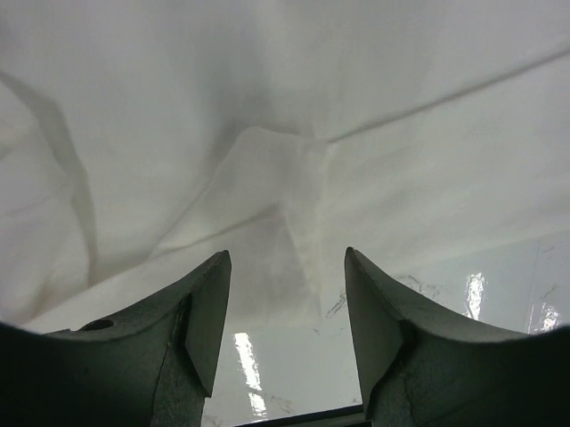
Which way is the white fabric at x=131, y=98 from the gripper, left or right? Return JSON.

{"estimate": "left"}

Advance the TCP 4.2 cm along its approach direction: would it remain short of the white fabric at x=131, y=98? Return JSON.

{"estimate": true}

